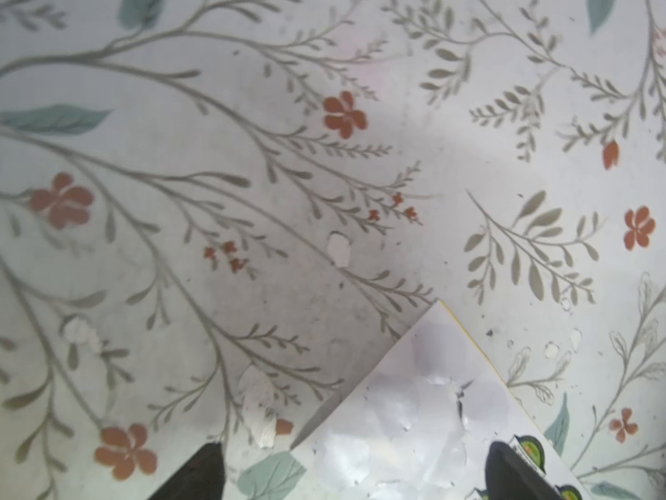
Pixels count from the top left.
* **end effector tip to the sticker sheet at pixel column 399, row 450 distance (mm):** 29
* **up/down move to align with the floral table cover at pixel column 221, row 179 (tool frame) (mm):** 68 up
* **forward distance from the fingertips along the gripper's pointing direction to the floral table cover (mm):** 44
* **the floral table cover lateral offset from jaws (mm):** 46 to the left
